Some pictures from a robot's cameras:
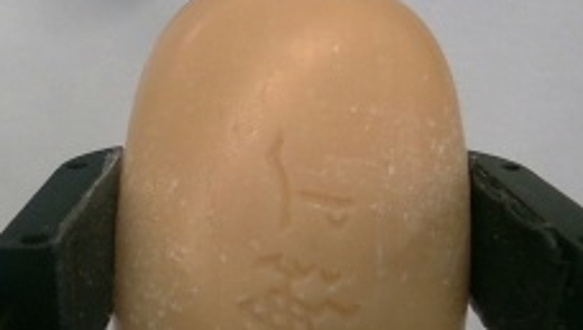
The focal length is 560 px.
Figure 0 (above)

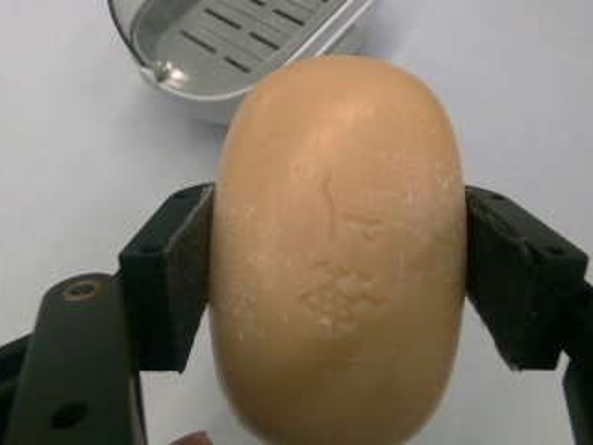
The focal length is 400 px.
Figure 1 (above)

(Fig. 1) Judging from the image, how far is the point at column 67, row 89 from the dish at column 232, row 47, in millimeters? approx. 98 mm
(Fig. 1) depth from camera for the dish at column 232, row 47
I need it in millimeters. approx. 184 mm
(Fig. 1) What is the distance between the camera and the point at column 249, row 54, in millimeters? approx. 182 mm
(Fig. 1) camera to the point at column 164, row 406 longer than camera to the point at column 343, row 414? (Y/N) Y
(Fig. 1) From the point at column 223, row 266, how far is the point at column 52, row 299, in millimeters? approx. 31 mm
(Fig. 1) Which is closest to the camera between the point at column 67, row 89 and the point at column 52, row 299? the point at column 52, row 299
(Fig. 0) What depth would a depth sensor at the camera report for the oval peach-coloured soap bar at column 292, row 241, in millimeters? approx. 78 mm
